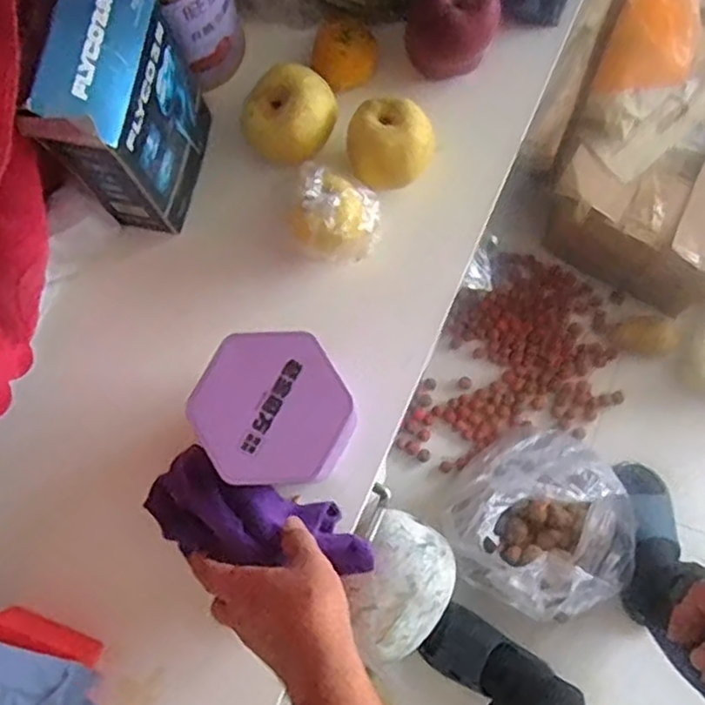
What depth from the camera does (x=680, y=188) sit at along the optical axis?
49.13 inches

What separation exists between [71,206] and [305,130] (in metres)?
0.22

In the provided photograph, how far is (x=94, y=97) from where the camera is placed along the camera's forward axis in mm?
482

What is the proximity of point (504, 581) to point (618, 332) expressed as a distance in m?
0.57

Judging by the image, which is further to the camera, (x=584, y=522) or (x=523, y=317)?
(x=523, y=317)

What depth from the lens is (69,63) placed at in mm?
473

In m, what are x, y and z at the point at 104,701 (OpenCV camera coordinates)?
(-0.208, 0.294, 0.580)

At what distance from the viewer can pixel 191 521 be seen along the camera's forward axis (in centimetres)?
57.3

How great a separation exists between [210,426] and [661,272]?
41.60 inches

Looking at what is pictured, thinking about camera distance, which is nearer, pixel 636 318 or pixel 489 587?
pixel 489 587

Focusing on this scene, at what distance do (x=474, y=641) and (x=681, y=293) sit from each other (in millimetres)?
750

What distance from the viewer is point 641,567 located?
119.0 centimetres

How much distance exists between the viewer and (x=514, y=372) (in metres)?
1.37

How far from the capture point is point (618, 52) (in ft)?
3.69

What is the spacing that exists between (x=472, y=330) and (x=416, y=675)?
0.64 m

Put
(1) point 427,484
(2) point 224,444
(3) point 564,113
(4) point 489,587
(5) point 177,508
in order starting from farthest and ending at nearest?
(1) point 427,484, (4) point 489,587, (3) point 564,113, (5) point 177,508, (2) point 224,444

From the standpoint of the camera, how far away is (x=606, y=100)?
1.17 m

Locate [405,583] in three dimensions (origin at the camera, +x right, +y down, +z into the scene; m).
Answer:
(0.085, 0.373, 1.110)

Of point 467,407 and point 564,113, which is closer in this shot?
point 564,113

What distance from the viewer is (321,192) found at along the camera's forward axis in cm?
59.1

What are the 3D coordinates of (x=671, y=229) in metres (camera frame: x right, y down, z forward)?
(0.544, -0.210, 1.175)

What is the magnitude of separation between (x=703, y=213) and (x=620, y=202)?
6.44 inches

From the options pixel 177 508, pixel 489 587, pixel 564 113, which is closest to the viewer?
pixel 177 508
